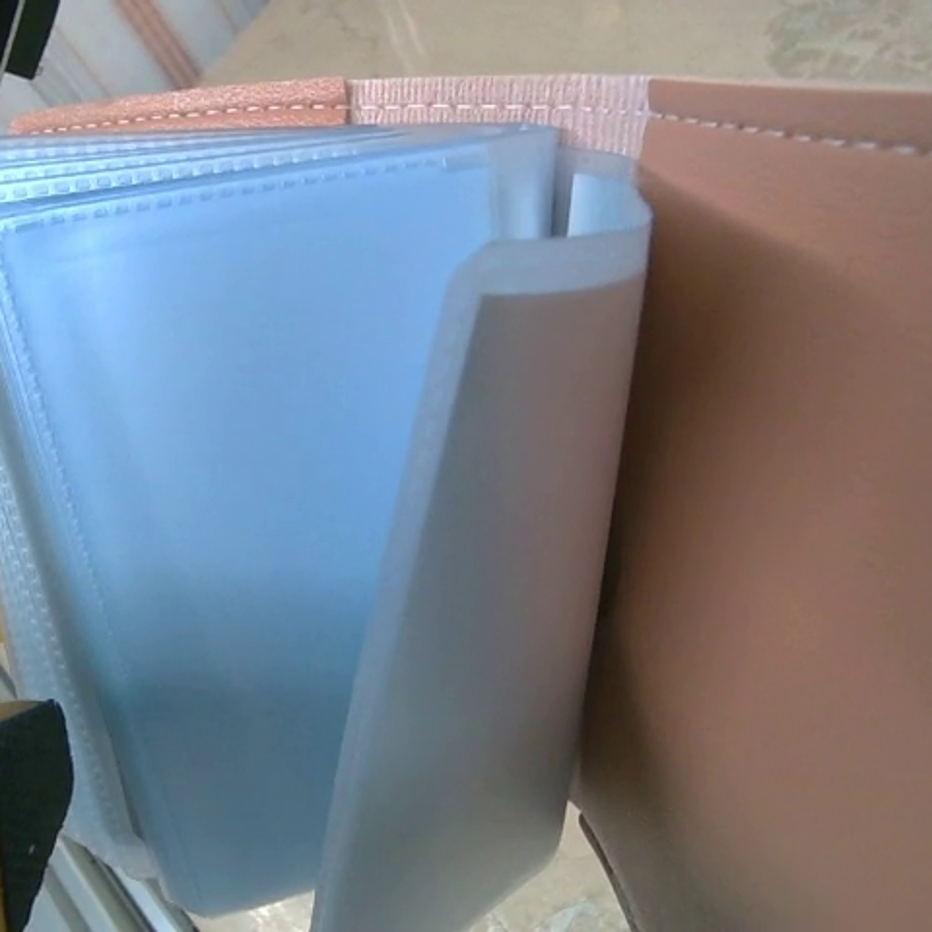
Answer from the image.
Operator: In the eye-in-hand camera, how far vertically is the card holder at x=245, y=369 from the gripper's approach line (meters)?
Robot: up: 0.04
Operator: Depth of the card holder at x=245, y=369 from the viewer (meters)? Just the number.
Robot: 0.08
